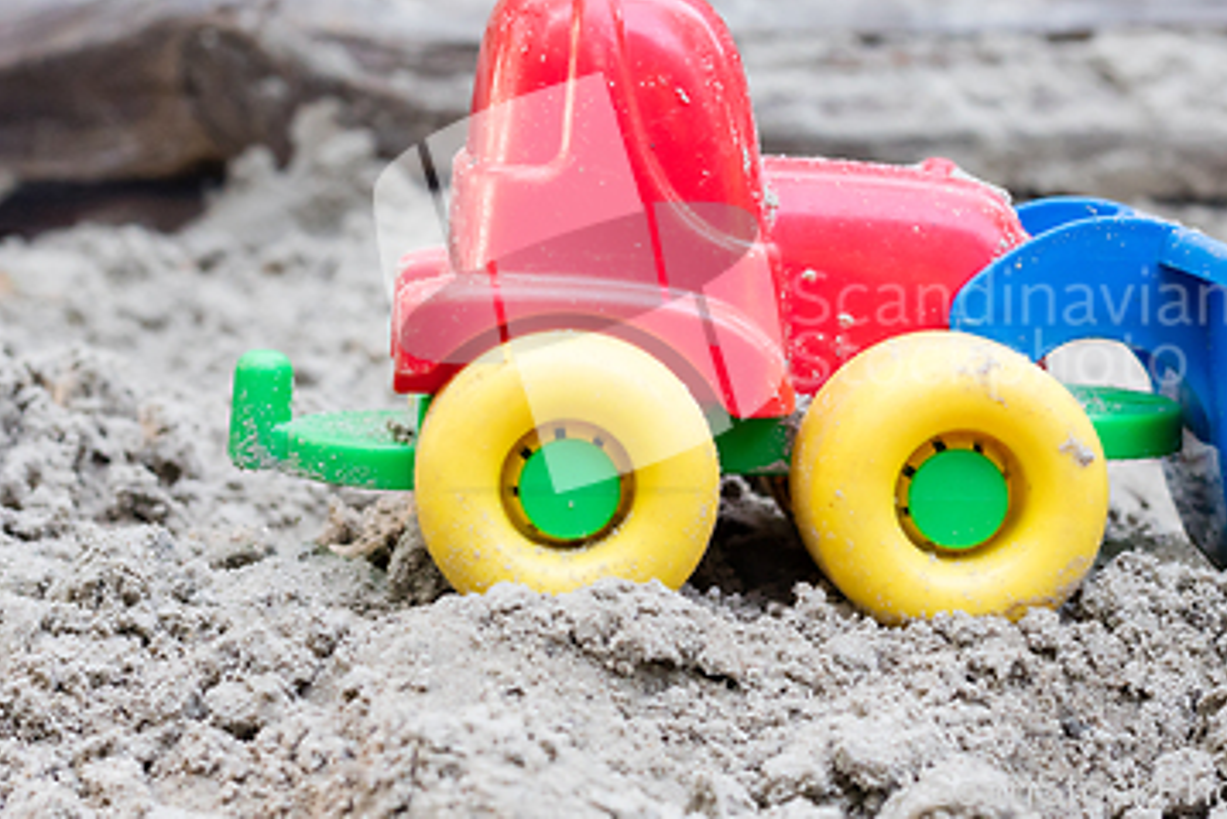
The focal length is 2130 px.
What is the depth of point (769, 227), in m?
0.528
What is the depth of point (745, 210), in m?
0.518
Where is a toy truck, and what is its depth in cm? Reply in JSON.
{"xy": [817, 351], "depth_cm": 53.5}
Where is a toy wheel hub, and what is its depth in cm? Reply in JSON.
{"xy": [567, 488], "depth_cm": 49.7}
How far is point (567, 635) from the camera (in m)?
0.467
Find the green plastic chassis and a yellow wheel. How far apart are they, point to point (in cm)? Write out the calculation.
Green plastic chassis: pixel (399, 433), depth ≈ 52.9 cm
Yellow wheel: pixel (947, 481), depth ≈ 51.0 cm
Difference across the image ≈ 13.6 cm
Depth difference = 52.9 − 51.0 = 1.9 cm
Straight-line distance = √(difference across the image² + depth difference²) = √(13.6² + 1.9²) = 13.7 cm
